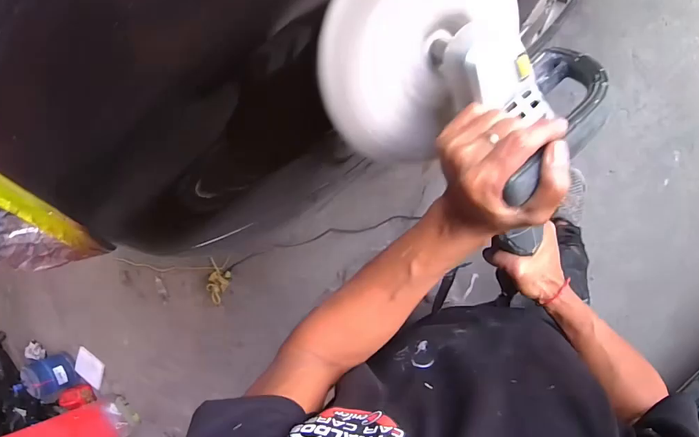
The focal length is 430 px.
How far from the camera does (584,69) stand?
0.328 meters

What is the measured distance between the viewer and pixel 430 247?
35.0 cm

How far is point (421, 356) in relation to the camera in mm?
407

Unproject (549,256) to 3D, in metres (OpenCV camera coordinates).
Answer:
(0.234, 0.050, 0.454)

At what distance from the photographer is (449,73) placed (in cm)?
33.0

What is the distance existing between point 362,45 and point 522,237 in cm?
26.4

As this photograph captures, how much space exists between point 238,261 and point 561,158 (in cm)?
152.5

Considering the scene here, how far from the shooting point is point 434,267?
35.6 cm

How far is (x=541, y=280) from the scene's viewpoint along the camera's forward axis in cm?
44.9

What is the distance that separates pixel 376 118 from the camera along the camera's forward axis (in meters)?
0.373

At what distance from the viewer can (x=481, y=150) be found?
0.282 metres

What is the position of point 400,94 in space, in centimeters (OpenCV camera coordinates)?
(4.7, -10.7, 36.2)

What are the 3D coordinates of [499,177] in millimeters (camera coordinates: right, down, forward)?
(99, -24, 266)

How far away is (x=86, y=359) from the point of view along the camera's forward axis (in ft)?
7.905
